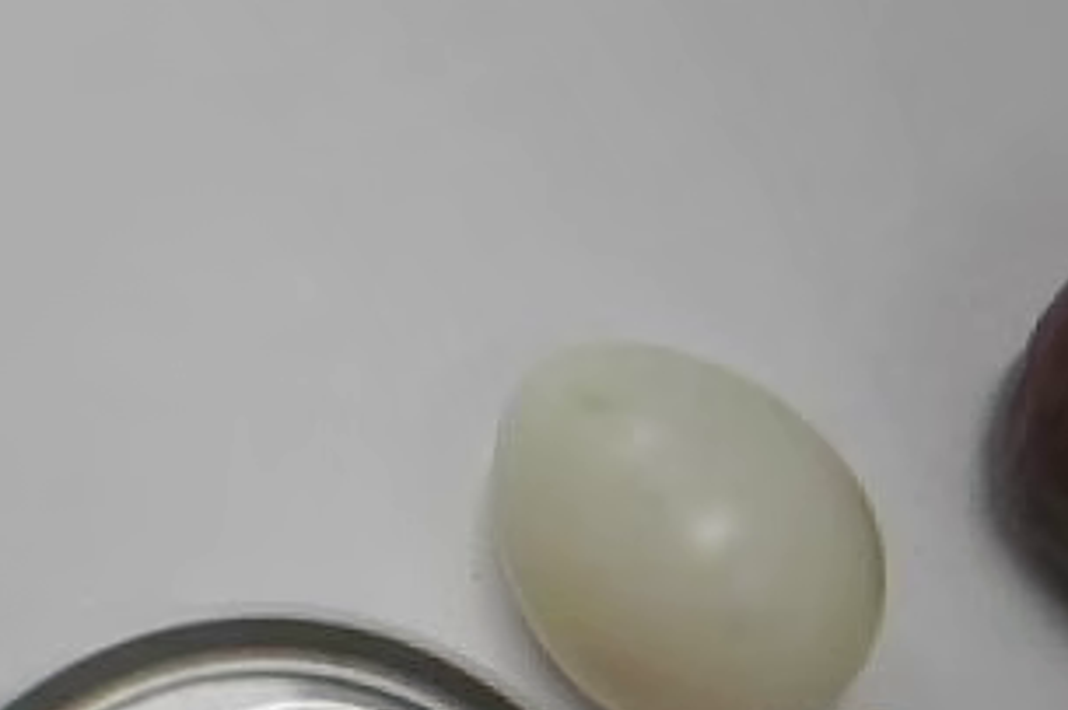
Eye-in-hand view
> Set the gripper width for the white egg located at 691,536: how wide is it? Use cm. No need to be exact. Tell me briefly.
The breadth of the white egg located at 691,536 is about 5 centimetres.
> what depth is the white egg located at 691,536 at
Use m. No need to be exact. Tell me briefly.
The white egg located at 691,536 appears at a camera distance of 0.21 metres.
